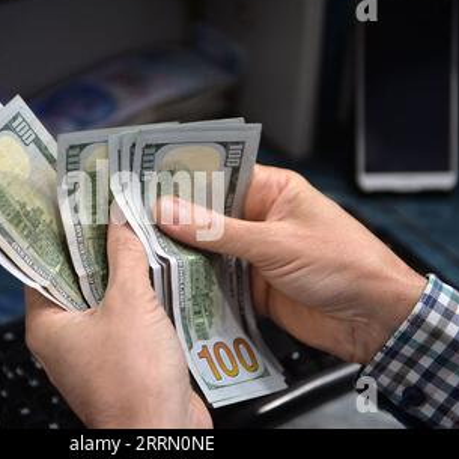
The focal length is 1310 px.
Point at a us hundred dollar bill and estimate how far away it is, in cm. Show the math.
Location: (205, 273)
Edge pixels: (184, 131), (232, 399)
Size in the image = √((232 − 184)² + (399 − 131)²) = 272 px
Physical size ≈ 14.6 cm
Distance from the camera = focal length × physical size / size in the image = 1310 × 14.6 / 272 = 70.3 cm
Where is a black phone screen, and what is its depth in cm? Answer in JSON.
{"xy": [408, 85], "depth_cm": 87.5}
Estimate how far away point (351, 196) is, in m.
0.889
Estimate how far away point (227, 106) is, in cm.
97.6
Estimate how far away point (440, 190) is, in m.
0.877
